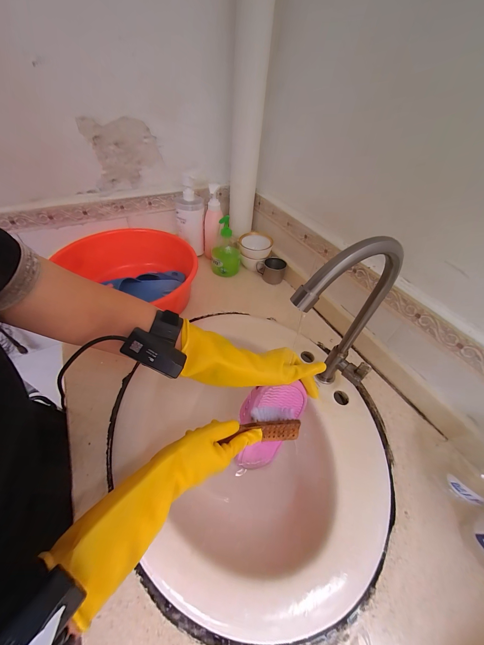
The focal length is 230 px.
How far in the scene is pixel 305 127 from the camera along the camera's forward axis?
526 millimetres

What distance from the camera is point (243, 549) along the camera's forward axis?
1.063 ft

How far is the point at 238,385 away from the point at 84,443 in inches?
10.88

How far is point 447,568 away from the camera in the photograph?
31.2 cm

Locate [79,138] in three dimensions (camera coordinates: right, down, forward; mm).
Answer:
(-368, -417, 525)

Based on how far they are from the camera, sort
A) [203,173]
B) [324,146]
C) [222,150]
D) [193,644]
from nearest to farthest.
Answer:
1. [193,644]
2. [324,146]
3. [222,150]
4. [203,173]

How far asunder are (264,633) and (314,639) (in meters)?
0.058

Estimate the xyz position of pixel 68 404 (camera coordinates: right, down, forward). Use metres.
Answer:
(-0.310, 0.147, 0.414)

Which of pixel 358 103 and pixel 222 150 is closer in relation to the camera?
pixel 358 103

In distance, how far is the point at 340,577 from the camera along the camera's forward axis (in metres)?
0.291

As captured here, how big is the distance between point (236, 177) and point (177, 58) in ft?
0.964

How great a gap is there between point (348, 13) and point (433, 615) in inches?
26.01

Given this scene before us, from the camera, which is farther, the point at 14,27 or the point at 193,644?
the point at 14,27

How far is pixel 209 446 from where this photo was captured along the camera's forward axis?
0.989 feet

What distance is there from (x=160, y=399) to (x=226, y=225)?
1.540ft

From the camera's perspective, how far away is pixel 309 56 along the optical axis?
33.1 centimetres

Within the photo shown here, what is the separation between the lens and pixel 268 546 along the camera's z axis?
1.066 ft

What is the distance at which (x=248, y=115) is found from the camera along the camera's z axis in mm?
514

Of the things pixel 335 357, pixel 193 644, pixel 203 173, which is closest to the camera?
pixel 193 644

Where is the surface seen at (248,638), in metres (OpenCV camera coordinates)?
(0.008, 0.351, 0.259)

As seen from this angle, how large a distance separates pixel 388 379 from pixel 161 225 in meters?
0.724

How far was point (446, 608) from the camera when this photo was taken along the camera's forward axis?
287mm

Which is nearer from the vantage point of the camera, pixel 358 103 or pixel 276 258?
pixel 358 103
